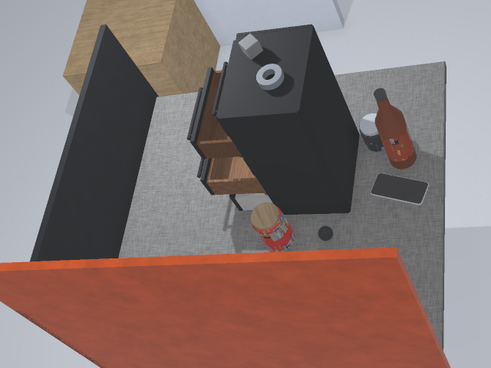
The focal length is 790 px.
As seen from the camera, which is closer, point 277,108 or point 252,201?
point 277,108

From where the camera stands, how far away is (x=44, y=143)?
4.163 metres

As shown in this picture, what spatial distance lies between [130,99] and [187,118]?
195mm

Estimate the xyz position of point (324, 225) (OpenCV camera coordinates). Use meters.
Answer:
(0.213, 0.113, 2.139)

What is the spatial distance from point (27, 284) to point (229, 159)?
0.740m

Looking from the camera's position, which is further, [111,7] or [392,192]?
[111,7]

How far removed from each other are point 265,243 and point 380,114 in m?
0.467

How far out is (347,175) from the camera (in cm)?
216.3

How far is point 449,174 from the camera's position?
320.4 centimetres

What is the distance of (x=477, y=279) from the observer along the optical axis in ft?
9.618

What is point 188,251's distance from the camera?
230.0cm

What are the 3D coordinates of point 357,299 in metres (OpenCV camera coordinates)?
(0.226, 0.233, 1.595)

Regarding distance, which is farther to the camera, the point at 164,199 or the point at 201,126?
the point at 164,199

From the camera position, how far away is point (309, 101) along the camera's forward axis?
6.149 feet

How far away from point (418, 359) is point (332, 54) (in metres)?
2.174

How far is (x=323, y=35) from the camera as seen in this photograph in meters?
3.852

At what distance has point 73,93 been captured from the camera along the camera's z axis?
4291 mm
